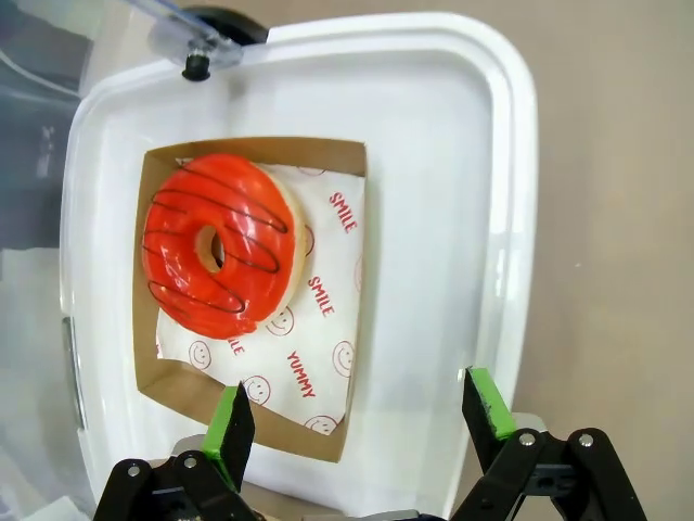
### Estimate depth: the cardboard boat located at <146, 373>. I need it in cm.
20.8 cm

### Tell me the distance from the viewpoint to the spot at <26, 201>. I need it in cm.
21.1 cm

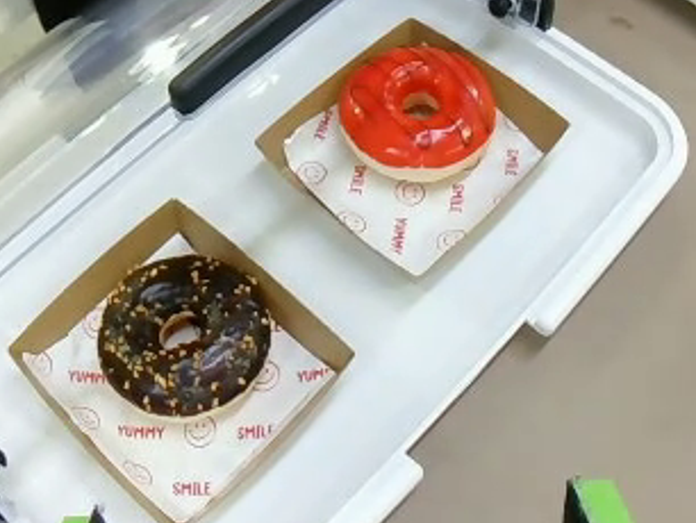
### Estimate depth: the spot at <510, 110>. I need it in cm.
50.6 cm

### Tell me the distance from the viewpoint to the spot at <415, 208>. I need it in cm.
48.9 cm

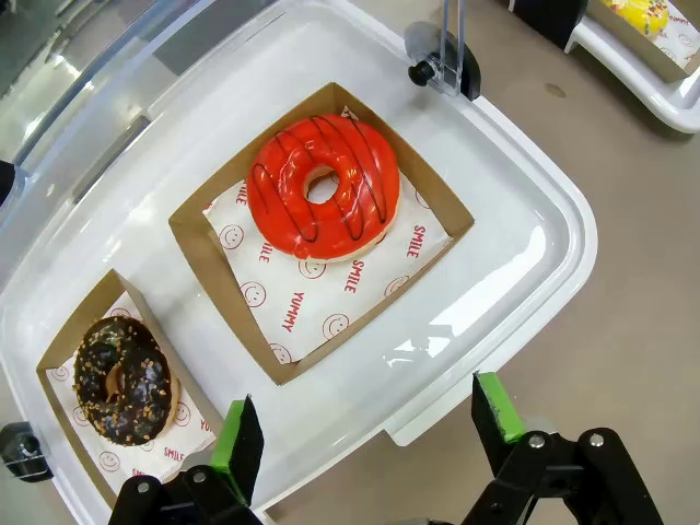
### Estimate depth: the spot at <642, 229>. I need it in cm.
22.2 cm

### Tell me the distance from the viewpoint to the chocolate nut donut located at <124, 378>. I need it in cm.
23.6 cm

